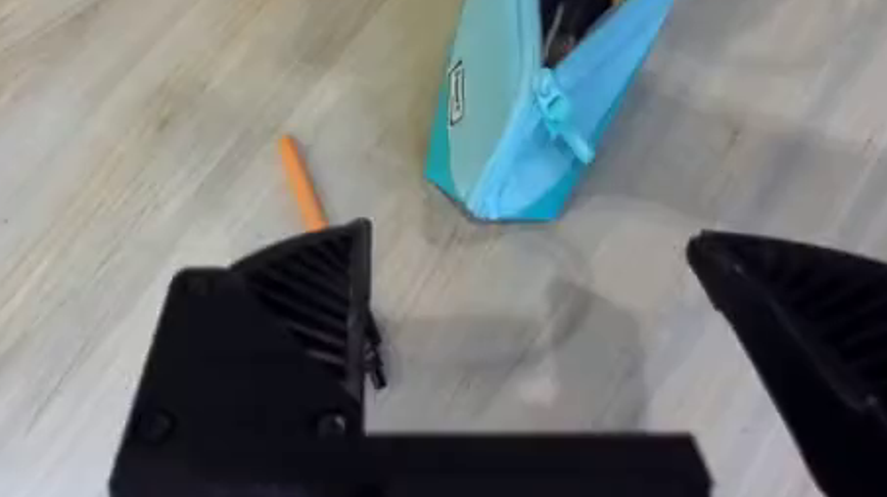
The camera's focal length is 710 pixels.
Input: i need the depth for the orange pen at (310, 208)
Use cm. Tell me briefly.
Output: The orange pen at (310, 208) appears at a camera distance of 39.1 cm.
